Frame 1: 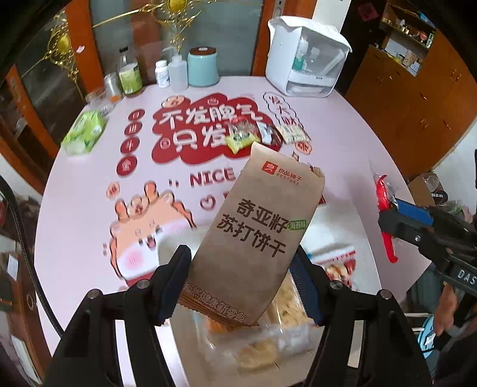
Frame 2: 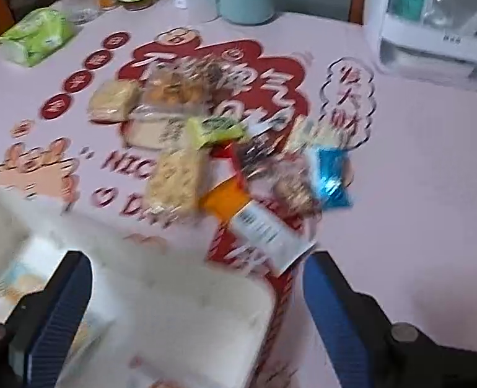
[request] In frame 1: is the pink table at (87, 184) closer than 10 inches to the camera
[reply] no
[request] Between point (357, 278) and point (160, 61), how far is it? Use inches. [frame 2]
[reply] 18.6 inches
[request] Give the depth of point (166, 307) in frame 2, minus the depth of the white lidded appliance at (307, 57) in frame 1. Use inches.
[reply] -2.6 inches
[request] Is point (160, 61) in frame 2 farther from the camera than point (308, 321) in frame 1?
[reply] yes
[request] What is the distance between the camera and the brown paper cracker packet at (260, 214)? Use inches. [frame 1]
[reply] 4.4 inches
